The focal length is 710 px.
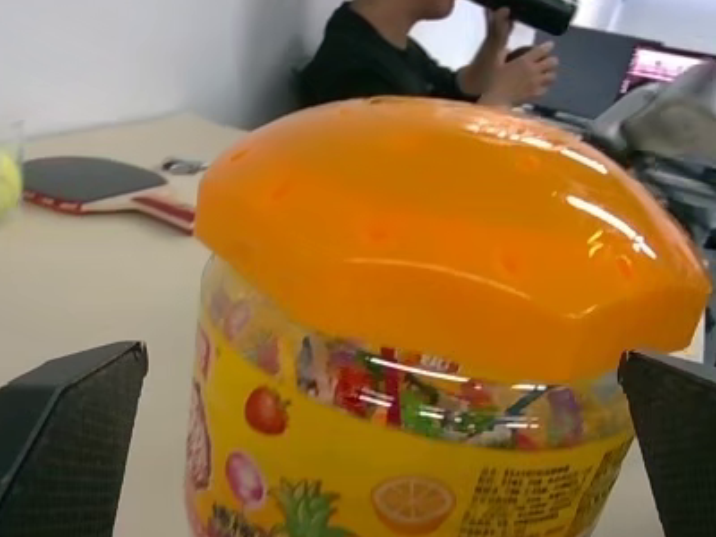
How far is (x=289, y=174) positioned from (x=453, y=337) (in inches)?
2.26

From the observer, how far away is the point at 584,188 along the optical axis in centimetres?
16.4

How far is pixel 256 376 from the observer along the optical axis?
0.575 feet

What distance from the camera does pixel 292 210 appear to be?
0.16 metres

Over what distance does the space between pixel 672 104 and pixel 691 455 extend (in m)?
0.43

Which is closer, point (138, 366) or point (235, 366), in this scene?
point (138, 366)

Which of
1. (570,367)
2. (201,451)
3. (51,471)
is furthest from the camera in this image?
(201,451)

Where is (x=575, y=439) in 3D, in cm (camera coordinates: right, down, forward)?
(5.1, 4.0, 16.3)

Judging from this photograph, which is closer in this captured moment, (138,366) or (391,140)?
(138,366)

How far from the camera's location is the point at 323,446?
167mm

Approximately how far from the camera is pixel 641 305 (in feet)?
0.49

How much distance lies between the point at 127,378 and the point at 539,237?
3.59 inches

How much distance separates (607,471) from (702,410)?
0.10 metres

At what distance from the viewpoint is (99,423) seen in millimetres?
82

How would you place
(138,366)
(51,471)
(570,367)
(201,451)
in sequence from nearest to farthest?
(51,471) < (138,366) < (570,367) < (201,451)

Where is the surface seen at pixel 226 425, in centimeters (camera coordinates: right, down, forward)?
(-3.6, 4.3, 18.8)

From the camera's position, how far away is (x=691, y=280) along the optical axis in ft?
0.54

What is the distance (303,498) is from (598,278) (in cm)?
8.9

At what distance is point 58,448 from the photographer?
2.72 inches

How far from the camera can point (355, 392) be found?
15.9 centimetres

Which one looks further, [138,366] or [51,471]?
[138,366]

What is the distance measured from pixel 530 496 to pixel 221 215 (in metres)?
0.10

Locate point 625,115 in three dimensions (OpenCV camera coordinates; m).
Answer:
(0.182, -0.104, 0.493)
